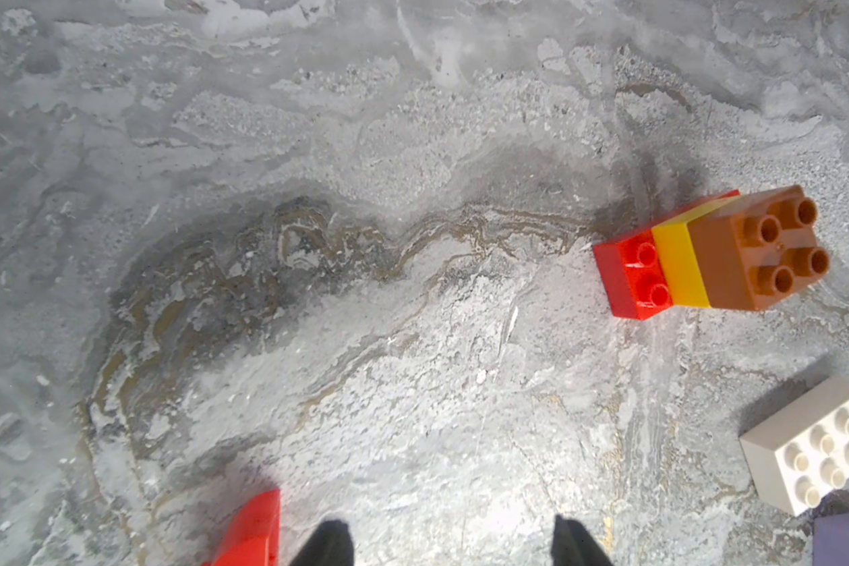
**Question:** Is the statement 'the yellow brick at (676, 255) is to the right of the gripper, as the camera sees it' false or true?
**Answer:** true

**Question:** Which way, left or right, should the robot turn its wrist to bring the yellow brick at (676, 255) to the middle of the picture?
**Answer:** right

